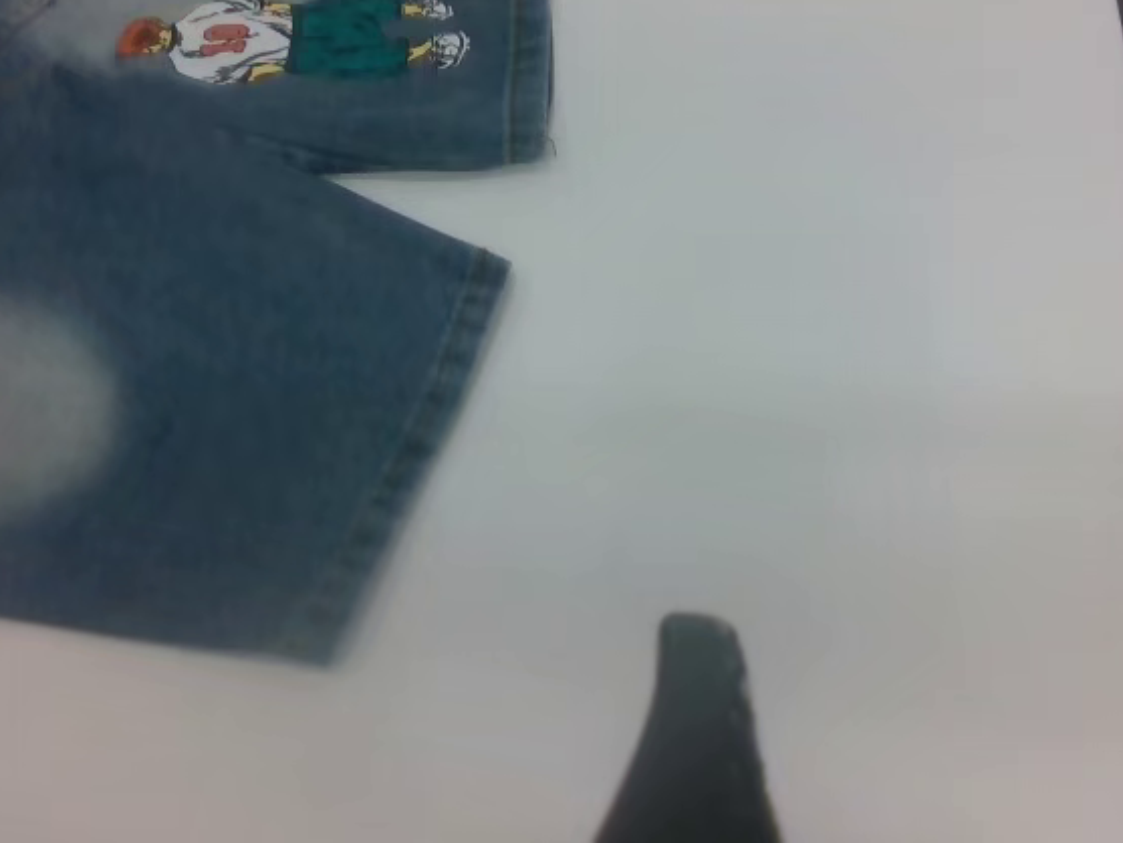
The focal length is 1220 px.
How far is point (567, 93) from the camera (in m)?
0.563
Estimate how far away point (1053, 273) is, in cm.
49.6
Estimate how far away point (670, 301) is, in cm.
49.5
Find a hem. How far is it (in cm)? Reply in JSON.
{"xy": [313, 632], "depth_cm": 42.6}
